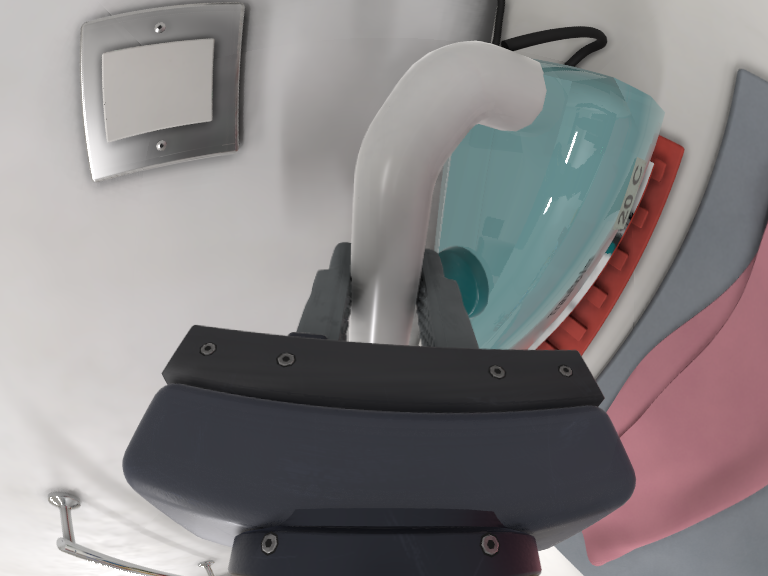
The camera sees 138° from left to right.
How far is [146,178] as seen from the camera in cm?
13.4

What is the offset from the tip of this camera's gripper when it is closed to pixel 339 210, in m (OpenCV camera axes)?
(-0.033, -0.043, 0.061)

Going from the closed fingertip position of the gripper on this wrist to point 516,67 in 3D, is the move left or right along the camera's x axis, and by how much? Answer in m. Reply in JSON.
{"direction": "right", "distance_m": 0.047}

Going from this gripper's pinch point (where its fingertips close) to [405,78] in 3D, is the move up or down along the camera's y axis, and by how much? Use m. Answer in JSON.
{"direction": "up", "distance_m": 0.057}

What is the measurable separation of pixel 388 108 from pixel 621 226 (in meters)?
0.127

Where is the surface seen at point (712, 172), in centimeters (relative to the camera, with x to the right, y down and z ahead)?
(17.2, -6.1, 9.5)

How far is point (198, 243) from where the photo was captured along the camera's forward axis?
175 mm

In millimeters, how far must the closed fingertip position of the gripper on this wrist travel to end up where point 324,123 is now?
99

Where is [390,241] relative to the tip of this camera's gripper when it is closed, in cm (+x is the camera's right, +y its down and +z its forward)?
(0.1, -0.3, -5.4)

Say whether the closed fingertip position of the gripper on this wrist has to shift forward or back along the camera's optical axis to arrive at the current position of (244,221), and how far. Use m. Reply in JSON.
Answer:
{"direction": "forward", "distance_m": 0.023}

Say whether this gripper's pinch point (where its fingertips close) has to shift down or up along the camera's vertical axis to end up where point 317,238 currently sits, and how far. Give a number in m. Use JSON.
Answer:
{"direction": "up", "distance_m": 0.023}

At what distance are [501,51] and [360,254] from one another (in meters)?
0.095

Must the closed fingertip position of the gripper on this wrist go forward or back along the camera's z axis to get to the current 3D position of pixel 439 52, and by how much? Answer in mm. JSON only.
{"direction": "back", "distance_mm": 77}

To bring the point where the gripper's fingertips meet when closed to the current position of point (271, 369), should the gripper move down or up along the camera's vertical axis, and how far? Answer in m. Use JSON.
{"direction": "down", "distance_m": 0.031}

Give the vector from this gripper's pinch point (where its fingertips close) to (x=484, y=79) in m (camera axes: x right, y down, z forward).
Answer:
(0.032, -0.056, -0.078)

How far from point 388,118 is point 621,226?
12.7cm

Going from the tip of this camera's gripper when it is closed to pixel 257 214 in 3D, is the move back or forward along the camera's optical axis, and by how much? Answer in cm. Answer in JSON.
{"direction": "forward", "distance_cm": 2.6}

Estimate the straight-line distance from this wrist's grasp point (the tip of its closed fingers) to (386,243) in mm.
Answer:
53

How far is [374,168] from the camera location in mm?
97

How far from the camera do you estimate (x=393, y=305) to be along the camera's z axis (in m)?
0.128
